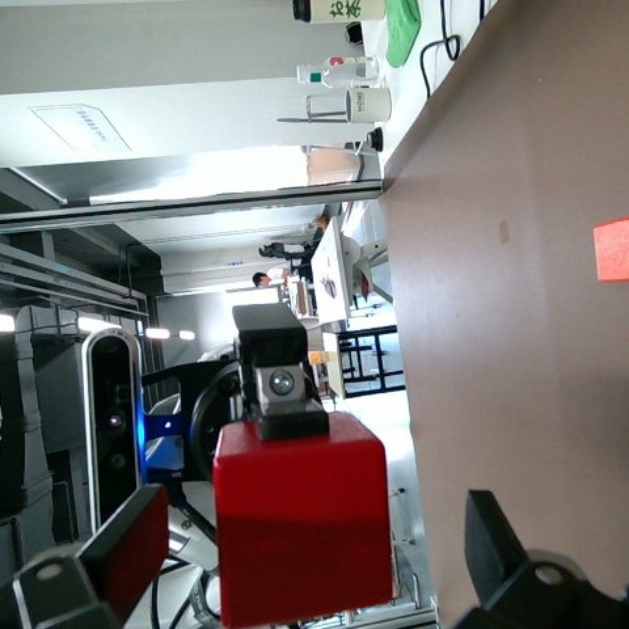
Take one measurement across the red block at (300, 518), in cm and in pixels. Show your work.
Actual size ≈ 4.9 cm
Edge pixels: (216, 525), (388, 512)
Size in the image = √((388 − 216)² + (525 − 512)²) = 172 px
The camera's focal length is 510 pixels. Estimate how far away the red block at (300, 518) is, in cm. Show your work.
Depth = focal length × actual size / size in the image = 510 × 4.9 / 172 = 14.5 cm
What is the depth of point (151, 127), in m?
3.071
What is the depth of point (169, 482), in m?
0.298
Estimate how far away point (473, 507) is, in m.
0.135
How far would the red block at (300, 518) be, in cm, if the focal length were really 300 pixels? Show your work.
Depth = focal length × actual size / size in the image = 300 × 4.9 / 172 = 8.5 cm
